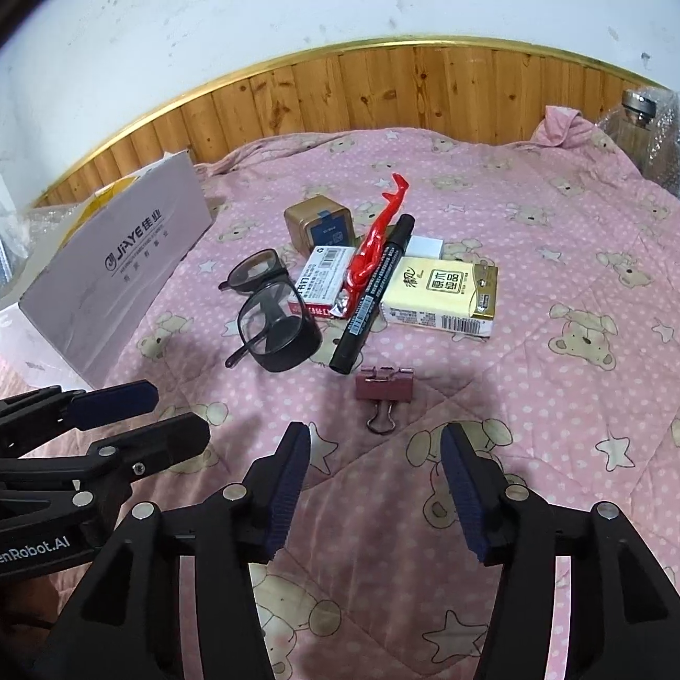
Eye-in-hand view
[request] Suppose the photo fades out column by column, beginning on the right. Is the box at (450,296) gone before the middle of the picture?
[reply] yes
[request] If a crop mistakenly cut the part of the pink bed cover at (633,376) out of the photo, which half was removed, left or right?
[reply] right
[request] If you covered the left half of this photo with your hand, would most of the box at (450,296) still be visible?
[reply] yes
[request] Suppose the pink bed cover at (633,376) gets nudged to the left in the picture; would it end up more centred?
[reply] yes
